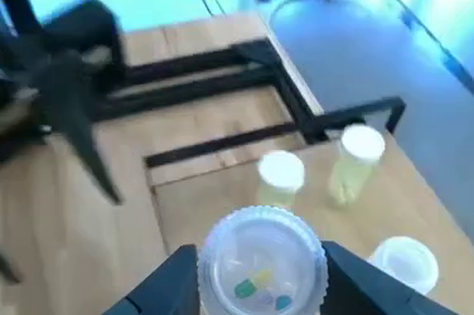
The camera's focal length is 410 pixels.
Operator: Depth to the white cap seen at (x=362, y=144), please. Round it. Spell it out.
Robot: Twenty-five centimetres
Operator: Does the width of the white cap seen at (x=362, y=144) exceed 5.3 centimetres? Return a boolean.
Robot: False
